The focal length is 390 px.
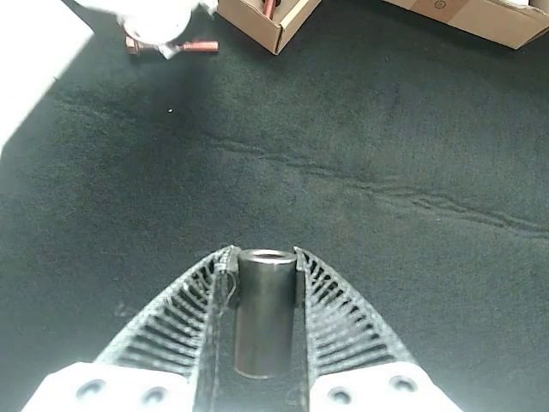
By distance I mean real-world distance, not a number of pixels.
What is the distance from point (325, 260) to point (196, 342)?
0.249 meters

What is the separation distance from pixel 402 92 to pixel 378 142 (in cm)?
6.1

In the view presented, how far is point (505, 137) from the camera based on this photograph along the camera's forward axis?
0.389 meters

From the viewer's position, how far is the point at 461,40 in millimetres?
409

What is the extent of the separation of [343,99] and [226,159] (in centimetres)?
12.7

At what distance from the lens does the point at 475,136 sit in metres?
0.384

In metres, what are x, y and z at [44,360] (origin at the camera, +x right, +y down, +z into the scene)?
(-0.165, 0.115, 0.283)

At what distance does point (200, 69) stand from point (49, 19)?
13.8cm

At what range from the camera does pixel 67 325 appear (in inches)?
11.44

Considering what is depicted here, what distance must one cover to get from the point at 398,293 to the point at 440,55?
0.246 m

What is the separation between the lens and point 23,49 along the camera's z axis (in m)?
0.336

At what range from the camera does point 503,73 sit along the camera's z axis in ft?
1.336

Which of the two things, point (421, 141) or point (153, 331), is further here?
point (421, 141)

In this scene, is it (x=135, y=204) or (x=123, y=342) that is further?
(x=135, y=204)

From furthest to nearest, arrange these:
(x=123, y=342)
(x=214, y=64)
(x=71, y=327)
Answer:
(x=214, y=64), (x=71, y=327), (x=123, y=342)

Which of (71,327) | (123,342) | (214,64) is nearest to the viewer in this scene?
(123,342)

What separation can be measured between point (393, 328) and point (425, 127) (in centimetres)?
19.0

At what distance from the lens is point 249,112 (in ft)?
1.160

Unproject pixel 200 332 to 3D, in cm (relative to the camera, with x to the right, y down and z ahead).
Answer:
(-1.8, 3.2, 9.5)

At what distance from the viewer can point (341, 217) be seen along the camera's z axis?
34.4cm

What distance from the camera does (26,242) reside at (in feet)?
0.986

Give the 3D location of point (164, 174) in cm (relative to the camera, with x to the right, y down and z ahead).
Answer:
(-9.1, -2.2, 32.9)

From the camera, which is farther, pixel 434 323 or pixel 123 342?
pixel 434 323
